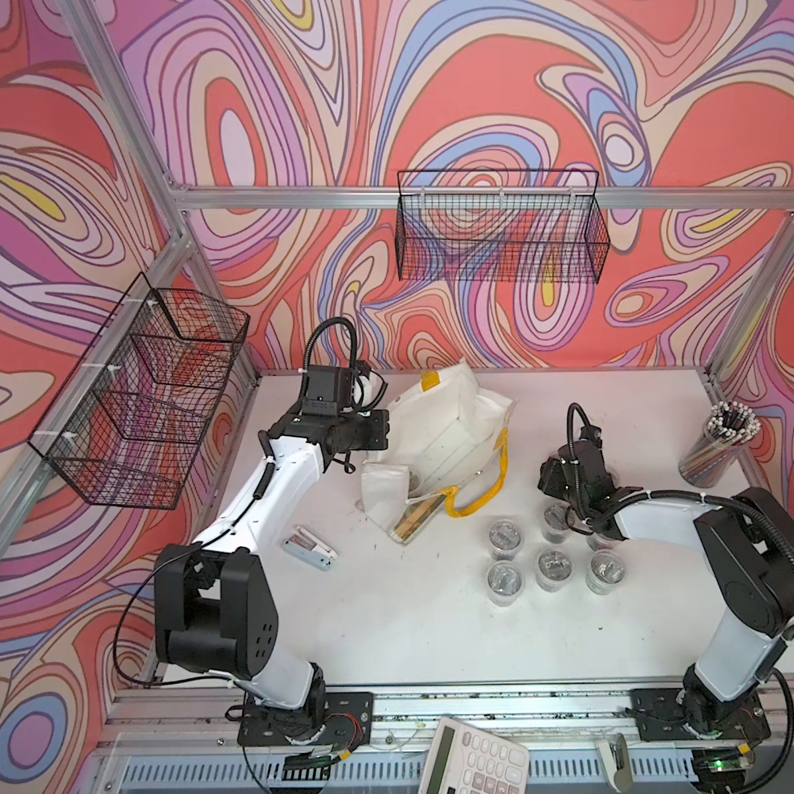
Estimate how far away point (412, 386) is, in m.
0.895
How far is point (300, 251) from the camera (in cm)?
101.0
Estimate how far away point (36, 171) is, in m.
0.638
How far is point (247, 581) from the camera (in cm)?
43.0
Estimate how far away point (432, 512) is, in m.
0.970
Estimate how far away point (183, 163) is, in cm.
86.7
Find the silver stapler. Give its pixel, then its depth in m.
(306, 547), 0.905 m
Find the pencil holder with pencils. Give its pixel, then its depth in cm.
(709, 458), 95.3 cm
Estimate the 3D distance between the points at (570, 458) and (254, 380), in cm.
86.2
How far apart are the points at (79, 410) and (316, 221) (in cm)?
53.9
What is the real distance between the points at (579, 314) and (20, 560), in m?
1.080
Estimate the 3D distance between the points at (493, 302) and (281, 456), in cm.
69.8
